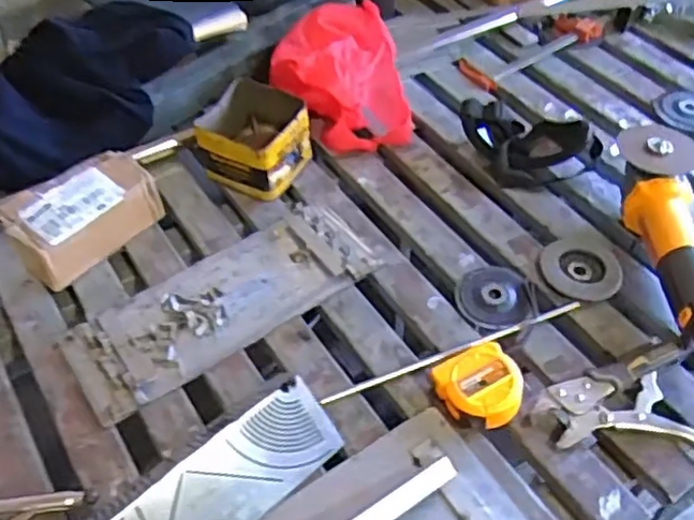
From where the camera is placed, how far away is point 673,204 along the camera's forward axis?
791 mm

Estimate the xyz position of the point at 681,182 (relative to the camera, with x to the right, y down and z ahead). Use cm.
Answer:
(39.6, -9.1, 79.9)

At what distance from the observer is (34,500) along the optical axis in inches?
25.21

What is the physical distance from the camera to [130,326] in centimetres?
75.8

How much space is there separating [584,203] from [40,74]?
2.372ft

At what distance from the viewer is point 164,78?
3.151ft

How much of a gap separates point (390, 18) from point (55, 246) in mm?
668

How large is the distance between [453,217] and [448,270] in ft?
0.32

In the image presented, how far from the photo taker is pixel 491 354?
0.69 m

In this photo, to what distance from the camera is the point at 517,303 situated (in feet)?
2.53

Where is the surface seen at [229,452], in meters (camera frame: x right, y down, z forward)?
(-0.109, 0.179, 0.634)

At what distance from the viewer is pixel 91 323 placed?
75.9 centimetres

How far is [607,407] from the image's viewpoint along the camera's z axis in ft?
2.26

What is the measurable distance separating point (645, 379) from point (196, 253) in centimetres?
55.0

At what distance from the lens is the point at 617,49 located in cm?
109.2

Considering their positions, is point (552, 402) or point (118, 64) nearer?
point (552, 402)

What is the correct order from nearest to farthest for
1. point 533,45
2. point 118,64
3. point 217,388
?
point 217,388
point 118,64
point 533,45

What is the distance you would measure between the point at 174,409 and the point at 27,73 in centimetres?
50.2

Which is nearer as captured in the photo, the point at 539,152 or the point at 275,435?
the point at 275,435

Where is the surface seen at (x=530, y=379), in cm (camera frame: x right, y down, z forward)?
(19.9, 12.9, 73.5)

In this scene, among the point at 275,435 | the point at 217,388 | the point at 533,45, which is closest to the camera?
the point at 275,435

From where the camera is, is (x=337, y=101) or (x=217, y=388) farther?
(x=337, y=101)

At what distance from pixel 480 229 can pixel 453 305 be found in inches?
5.25
